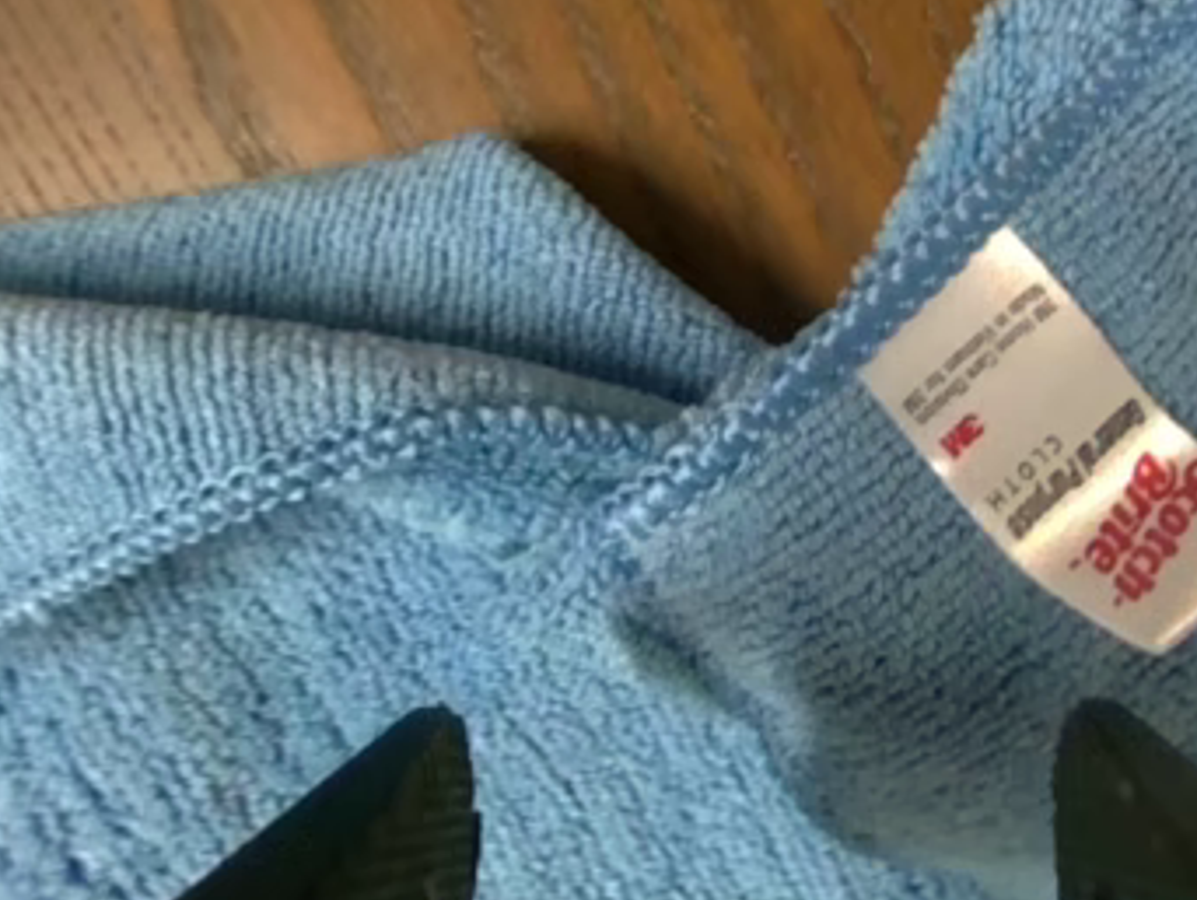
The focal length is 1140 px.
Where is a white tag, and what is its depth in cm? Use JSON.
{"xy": [988, 393], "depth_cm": 12.1}
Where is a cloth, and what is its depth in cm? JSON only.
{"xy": [155, 485], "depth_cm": 11.1}
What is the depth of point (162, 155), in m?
0.15
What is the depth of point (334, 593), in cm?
15.5
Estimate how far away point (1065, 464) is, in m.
0.12
